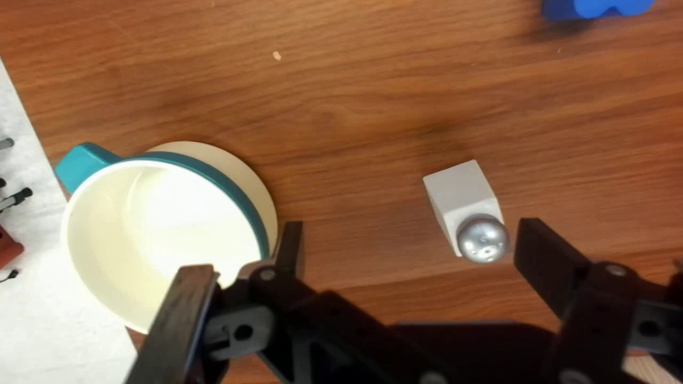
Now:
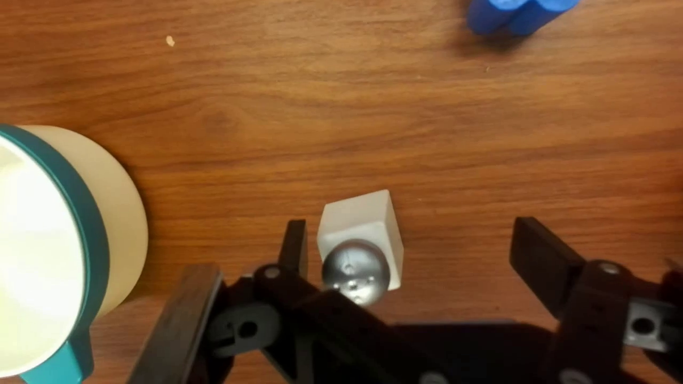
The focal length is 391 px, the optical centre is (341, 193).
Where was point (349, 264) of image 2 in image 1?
[483, 235]
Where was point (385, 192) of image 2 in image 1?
[474, 162]
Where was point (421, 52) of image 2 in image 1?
[500, 41]
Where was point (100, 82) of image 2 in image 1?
[217, 98]
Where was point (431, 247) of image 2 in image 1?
[510, 199]
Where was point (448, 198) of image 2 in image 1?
[524, 160]
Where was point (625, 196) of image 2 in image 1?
[671, 142]
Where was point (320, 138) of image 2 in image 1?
[415, 124]
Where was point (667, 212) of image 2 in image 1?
out of view
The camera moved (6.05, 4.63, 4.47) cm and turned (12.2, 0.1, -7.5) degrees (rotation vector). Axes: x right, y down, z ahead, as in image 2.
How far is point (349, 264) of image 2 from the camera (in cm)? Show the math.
In image 1: (483, 235)
Lens distortion: small
Corrected for the turn = (483, 235) rotated by (-12.2, -0.1, 7.5) degrees = (477, 342)
Parallax in x = 477 − 349 = 128 px
Pixels from centre = 477 − 341 = 136 px
Depth = (focal length × move right − pixels from centre × move ahead) / parallax = (391 × 6.05 − 136 × 4.47) / 128 = (2365.55 − 607.92) / 128 = 1757.63 / 128 = 13.7 cm
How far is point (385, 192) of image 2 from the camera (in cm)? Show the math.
In image 1: (474, 162)
Lens distortion: small
Corrected for the turn = (474, 162) rotated by (-12.2, -0.1, 7.5) degrees = (472, 263)
Parallax in x = 472 − 385 = 87 px
Pixels from centre = 472 − 341 = 131 px
Depth = (focal length × move right − pixels from centre × move ahead) / parallax = (391 × 6.05 − 131 × 4.47) / 87 = (2365.55 − 585.57) / 87 = 1779.98 / 87 = 20.5 cm
